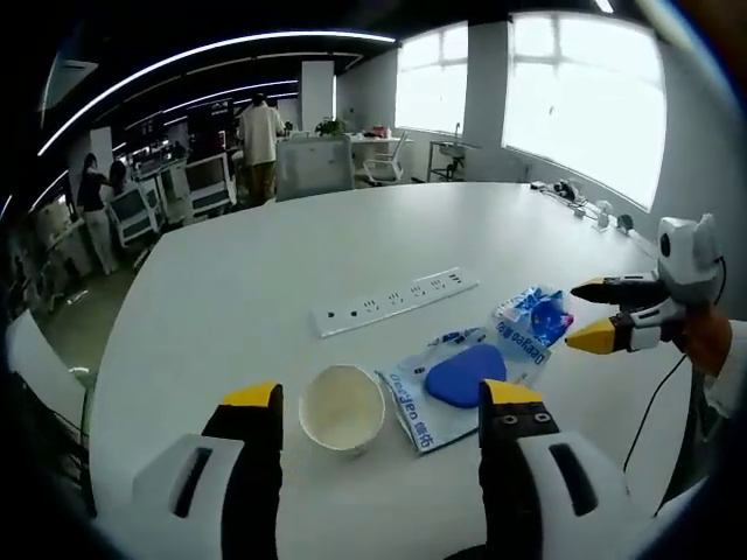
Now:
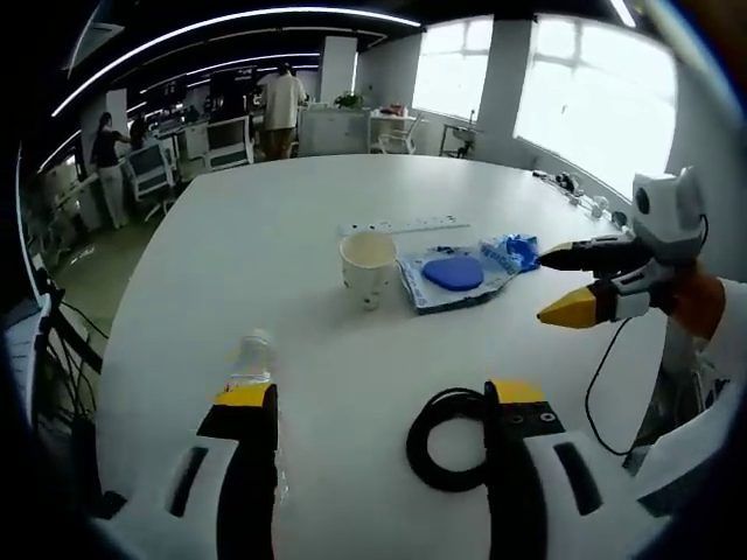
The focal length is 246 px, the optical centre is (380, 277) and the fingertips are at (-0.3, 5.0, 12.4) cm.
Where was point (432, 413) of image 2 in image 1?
out of view
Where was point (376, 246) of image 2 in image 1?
[354, 386]
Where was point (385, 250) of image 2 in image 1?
[366, 393]
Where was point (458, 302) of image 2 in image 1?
[474, 430]
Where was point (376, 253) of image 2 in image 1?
[356, 396]
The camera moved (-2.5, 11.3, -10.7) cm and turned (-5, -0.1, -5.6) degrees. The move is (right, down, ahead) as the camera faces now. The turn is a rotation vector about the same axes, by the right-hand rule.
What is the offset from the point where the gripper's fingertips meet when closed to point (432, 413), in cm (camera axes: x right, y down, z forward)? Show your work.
Same point in image 1: out of view, so can't triangulate
Depth by eye ≈ 21.1 cm
Right of the camera ≈ 5.1 cm
Down from the camera ≈ 13.3 cm
From the fingertips = (right, down, depth) - fingertips = (5.1, 13.3, 21.1) - (-0.3, 5.0, 12.4) = (5.4, 8.3, 8.7) cm
Is that point where the fingertips would close? no
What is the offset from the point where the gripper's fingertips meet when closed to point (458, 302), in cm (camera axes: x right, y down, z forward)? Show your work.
Same point in image 1: (474, 430)
Lens distortion: too large to triangulate
Depth by eye ≈ 33.1 cm
Right of the camera ≈ 10.8 cm
Down from the camera ≈ 3.5 cm
From the fingertips = (right, down, depth) - fingertips = (10.8, 3.5, 33.1) - (-0.3, 5.0, 12.4) = (11.1, -1.5, 20.7) cm
Is that point where the fingertips would close? no
